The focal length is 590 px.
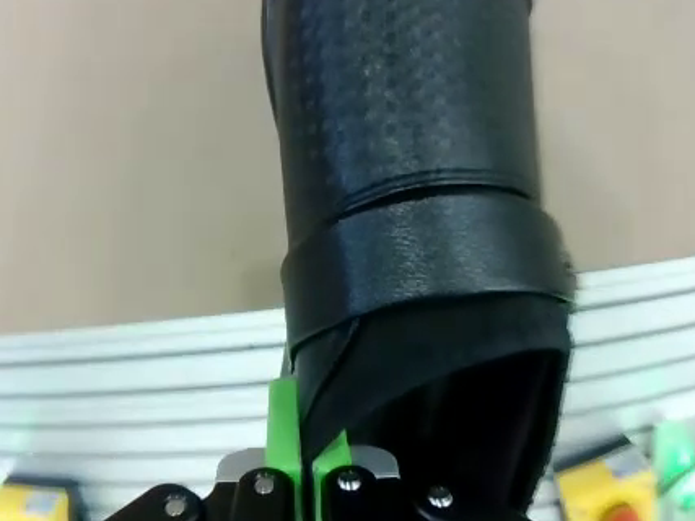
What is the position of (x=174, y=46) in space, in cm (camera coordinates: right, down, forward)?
(-7.5, -9.4, 24.0)

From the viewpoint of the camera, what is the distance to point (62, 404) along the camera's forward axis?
44.9 centimetres

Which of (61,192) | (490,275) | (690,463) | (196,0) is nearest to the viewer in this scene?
(490,275)

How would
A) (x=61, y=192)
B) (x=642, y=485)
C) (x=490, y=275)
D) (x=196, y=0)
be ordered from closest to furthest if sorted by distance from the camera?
1. (x=490, y=275)
2. (x=196, y=0)
3. (x=61, y=192)
4. (x=642, y=485)

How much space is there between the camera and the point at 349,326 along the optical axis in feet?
0.378

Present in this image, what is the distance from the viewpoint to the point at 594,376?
1.440 ft

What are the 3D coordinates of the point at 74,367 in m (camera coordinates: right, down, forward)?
(-0.220, 0.088, 0.439)

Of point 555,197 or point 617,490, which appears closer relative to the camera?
point 555,197

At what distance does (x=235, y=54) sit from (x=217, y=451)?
0.333 m

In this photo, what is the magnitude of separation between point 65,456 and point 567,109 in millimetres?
476

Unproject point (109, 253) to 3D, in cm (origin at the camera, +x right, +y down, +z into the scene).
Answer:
(-11.3, -0.3, 26.8)

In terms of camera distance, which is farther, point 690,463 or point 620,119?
point 690,463

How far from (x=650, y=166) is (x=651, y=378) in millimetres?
254

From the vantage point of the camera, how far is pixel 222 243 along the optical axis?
0.267 meters

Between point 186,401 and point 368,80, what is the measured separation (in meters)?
0.381

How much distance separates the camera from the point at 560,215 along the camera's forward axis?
0.867 feet

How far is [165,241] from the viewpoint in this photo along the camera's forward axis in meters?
0.267

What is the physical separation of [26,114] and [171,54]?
79 millimetres

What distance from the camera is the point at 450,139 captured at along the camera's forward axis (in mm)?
118

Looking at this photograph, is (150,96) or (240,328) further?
(240,328)

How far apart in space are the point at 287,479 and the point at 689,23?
26.9cm

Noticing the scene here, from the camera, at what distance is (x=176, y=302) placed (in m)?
0.275

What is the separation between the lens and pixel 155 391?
0.444 metres
